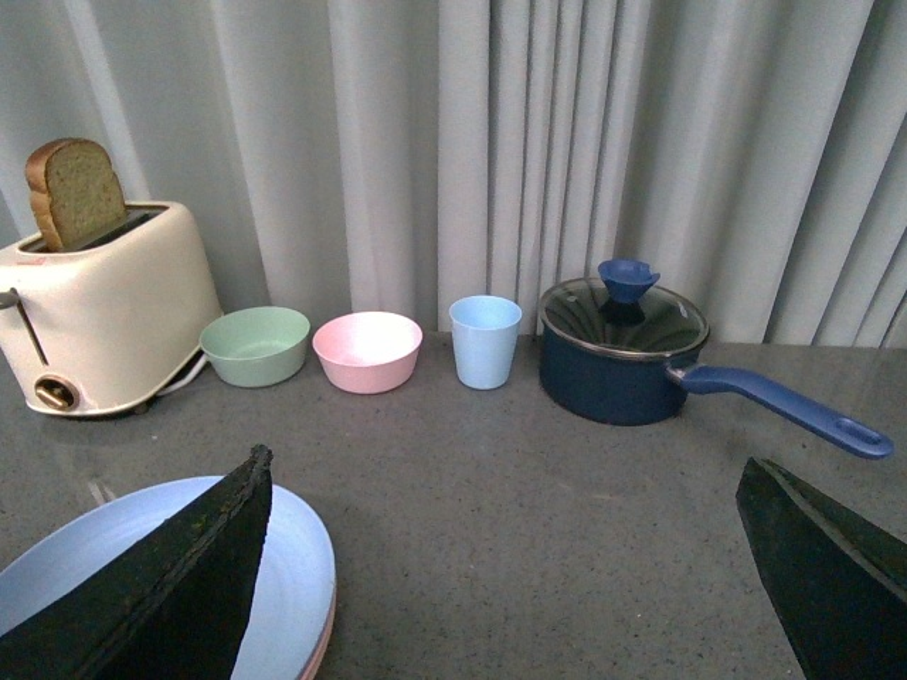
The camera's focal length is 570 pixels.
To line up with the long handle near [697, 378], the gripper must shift right.
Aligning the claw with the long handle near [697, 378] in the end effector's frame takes 20.5 cm right and 20.3 cm down.
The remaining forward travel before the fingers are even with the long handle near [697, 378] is 34.0 cm.
